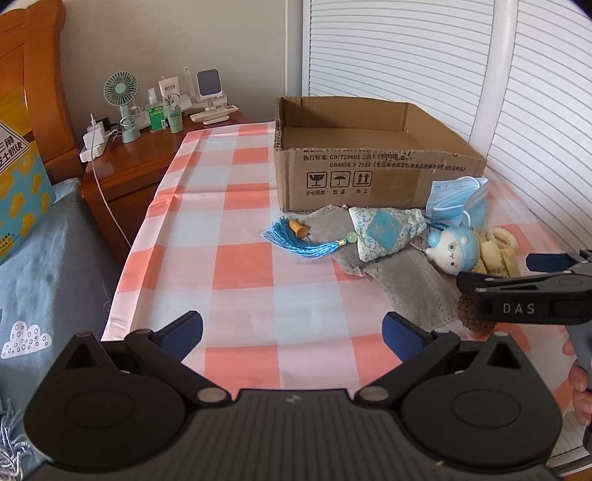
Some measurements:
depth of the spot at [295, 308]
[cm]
22.1 cm
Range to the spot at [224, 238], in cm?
27.9 cm
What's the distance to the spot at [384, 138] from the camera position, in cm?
43.9 cm
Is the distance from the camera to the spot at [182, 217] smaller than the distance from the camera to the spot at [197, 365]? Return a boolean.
False
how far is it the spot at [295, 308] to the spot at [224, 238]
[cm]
11.1 cm
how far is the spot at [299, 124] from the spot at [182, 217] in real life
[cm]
28.1 cm
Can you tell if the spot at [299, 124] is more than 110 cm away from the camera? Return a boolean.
False
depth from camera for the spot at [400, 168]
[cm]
26.5 cm
